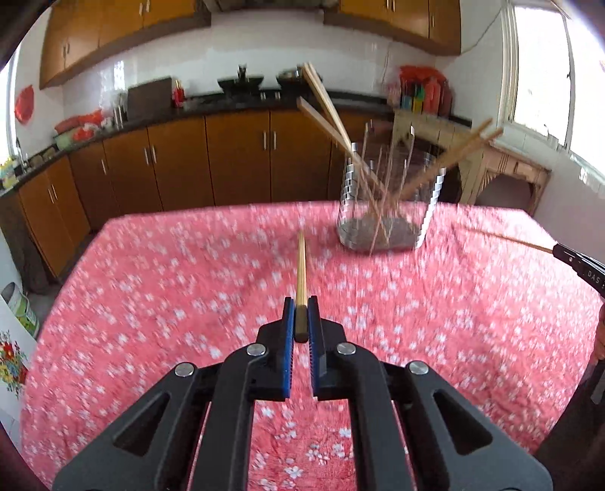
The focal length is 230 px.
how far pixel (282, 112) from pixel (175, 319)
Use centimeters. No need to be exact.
126
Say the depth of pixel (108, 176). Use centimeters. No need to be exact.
112
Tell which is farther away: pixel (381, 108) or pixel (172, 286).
pixel (381, 108)
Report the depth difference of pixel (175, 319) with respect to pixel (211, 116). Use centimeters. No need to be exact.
-88
